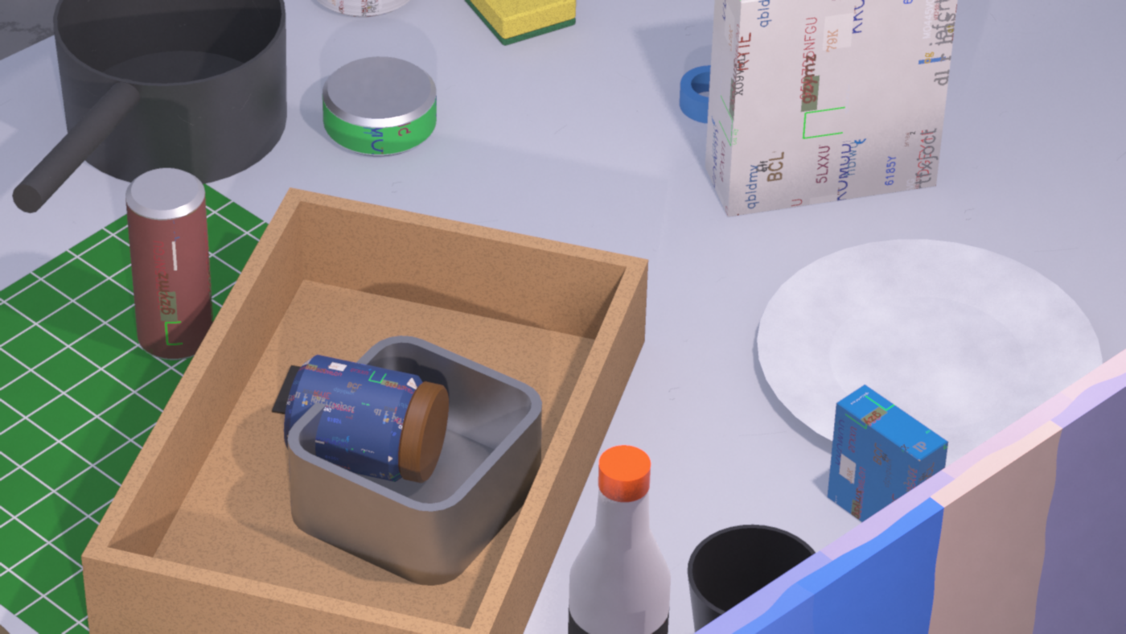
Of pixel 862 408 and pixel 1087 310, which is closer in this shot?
pixel 862 408

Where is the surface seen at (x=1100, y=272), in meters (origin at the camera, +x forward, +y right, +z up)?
(2.446, 0.386, 0.032)

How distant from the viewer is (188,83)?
7.999 feet

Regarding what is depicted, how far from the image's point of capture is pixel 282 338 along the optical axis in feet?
7.78

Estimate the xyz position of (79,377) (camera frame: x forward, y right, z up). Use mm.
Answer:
(2342, -332, -42)

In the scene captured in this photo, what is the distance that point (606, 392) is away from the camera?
227.7 cm

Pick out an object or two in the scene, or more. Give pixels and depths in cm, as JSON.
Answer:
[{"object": "box", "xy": [879, 454], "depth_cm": 219.9}]

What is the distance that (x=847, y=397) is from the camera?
2.21m

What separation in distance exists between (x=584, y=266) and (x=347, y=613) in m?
0.37

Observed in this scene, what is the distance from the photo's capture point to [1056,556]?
6.181ft

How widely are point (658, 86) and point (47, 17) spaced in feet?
4.73

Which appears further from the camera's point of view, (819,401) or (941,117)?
(941,117)

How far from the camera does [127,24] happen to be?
258.9 cm

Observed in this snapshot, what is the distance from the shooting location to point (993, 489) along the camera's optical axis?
1790 mm

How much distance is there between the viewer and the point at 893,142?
2.48 m

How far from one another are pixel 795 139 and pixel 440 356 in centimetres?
34.9

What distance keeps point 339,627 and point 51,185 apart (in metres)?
0.42

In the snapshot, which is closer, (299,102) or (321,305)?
(321,305)
